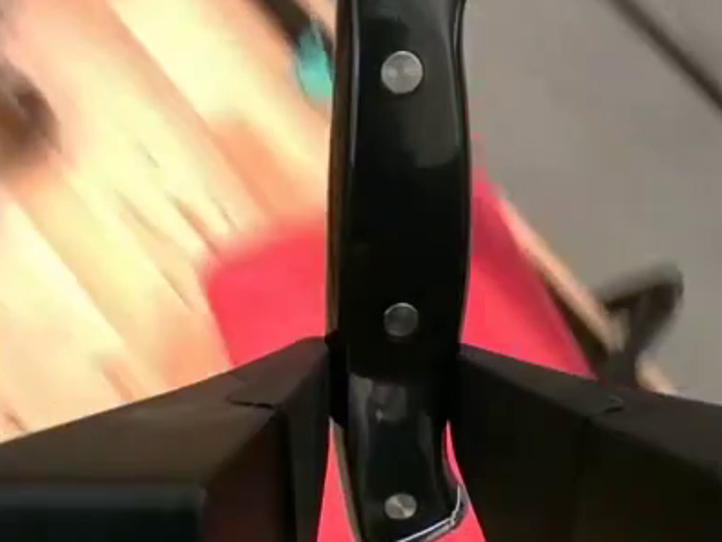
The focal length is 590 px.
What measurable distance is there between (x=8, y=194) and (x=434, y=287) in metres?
0.367

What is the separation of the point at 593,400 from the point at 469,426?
30 mm

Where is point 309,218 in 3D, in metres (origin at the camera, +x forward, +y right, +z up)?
(0.411, -0.036, 0.037)

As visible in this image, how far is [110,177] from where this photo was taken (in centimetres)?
38.8

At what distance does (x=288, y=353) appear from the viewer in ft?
0.298

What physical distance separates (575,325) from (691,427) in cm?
36.7

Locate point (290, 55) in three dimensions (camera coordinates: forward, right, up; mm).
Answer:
(445, -53, 163)

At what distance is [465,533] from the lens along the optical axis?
0.375 m

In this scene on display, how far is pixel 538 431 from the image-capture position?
0.230ft

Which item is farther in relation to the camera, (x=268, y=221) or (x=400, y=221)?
(x=268, y=221)

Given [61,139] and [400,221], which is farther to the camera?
[61,139]

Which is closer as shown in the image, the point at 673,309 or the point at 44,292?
the point at 44,292

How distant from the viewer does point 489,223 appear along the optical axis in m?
0.404

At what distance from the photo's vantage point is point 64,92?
39.8cm

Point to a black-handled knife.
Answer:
(394,192)

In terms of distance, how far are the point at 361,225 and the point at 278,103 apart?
36.4 centimetres

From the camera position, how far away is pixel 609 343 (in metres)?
0.398

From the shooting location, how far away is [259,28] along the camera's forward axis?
44.6cm
